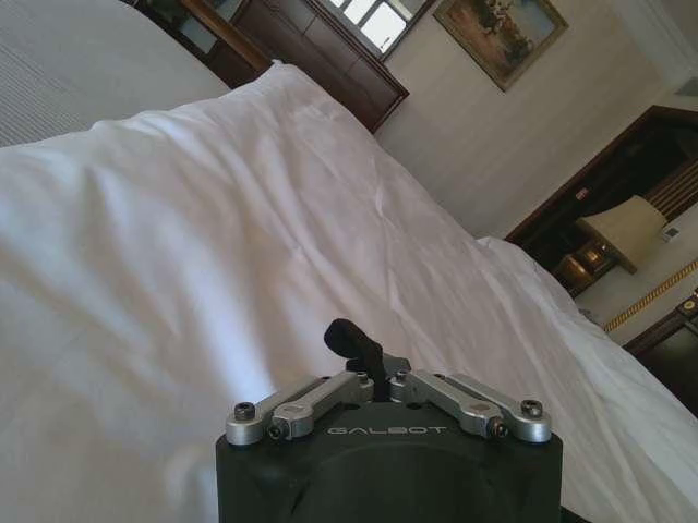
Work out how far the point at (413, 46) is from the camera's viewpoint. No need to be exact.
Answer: 313cm
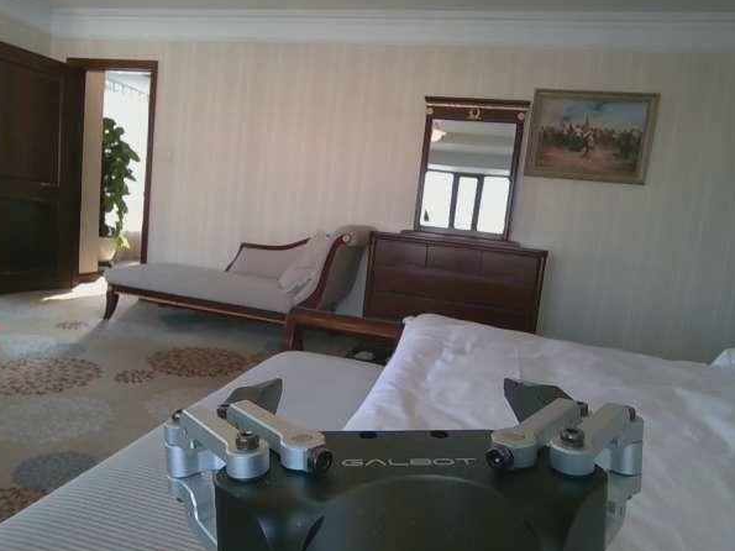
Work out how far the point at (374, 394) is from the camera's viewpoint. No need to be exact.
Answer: 103cm
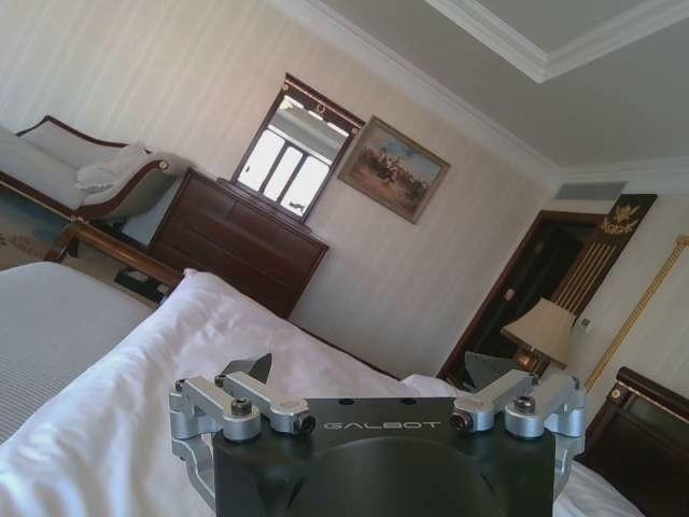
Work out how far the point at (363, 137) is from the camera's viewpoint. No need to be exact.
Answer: 353cm
